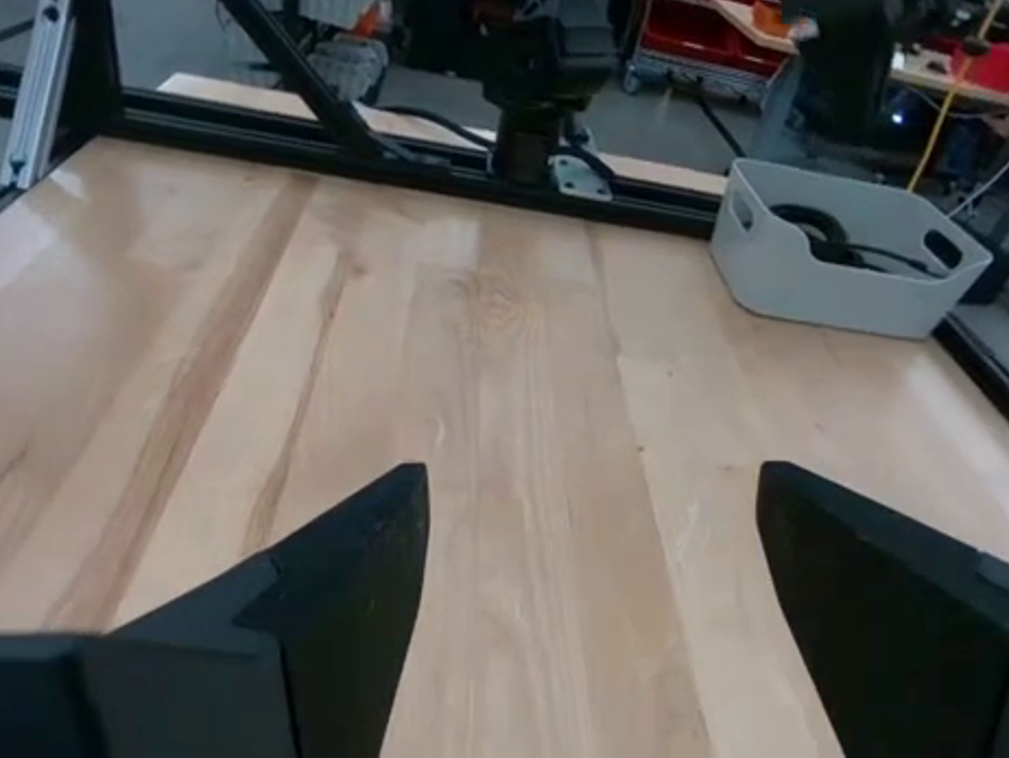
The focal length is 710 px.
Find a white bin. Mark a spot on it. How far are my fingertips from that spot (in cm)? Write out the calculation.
Where the fingertips would meet: at (590, 486), depth ≈ 10.9 cm
White bin: at (793, 287), depth ≈ 53.8 cm
Ahead = object depth − fingertip depth = 53.8 − 10.9 = 42.9 cm
Right of the fingertips ≈ 19.7 cm
Down from the fingertips ≈ -7.9 cm
Straight-line distance = √(ahead² + right² + down²) = √(42.9² + 19.7² + (-7.9)²) = 47.9 cm
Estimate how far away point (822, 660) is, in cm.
8.7
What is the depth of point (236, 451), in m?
0.34
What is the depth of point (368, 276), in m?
0.48
